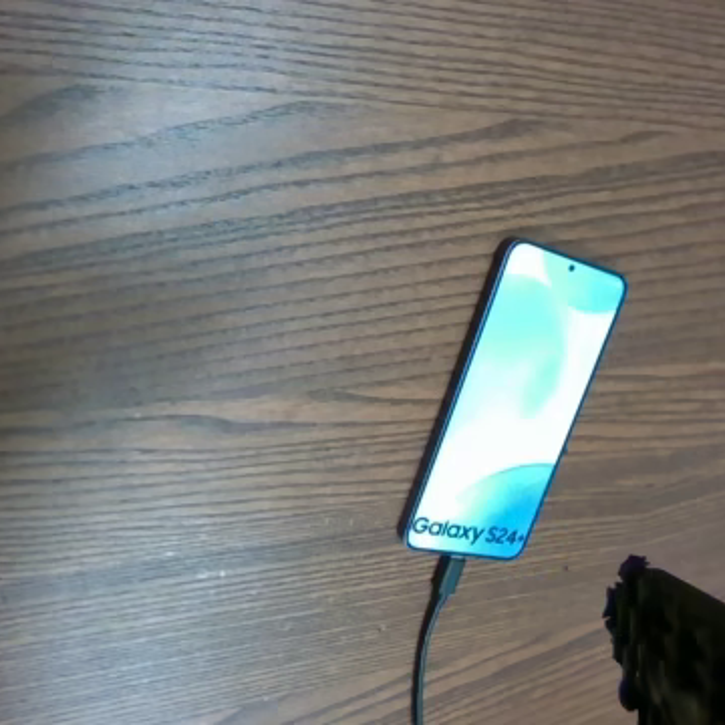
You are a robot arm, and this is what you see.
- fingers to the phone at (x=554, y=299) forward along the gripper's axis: 220 millimeters.
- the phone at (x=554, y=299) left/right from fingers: Right: 115 millimeters.
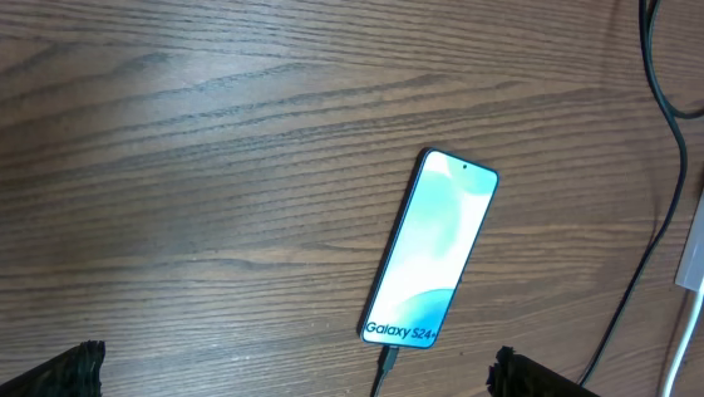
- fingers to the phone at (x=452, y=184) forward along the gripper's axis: 220 millimeters.
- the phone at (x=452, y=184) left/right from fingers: Right: 112 millimeters.
